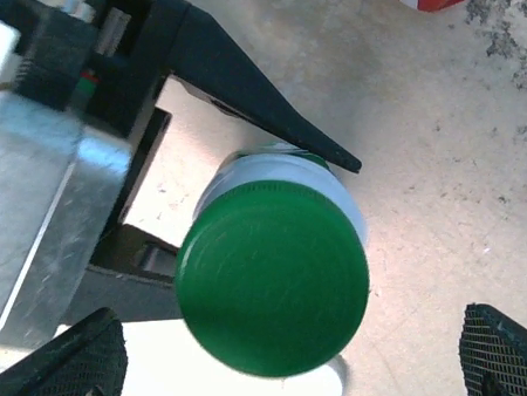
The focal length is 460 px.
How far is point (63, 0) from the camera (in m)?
0.291
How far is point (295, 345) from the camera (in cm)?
9.0
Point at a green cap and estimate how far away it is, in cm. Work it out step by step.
Pixel: (274, 270)
Endpoints: (272, 182), (272, 376)
Span in the image = 376 - 182 = 194 px
Real span: about 3.9 cm
Depth = focal length * real span / span in the image = 460 * 3.9 / 194 = 9.2 cm
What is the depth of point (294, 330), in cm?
8.9
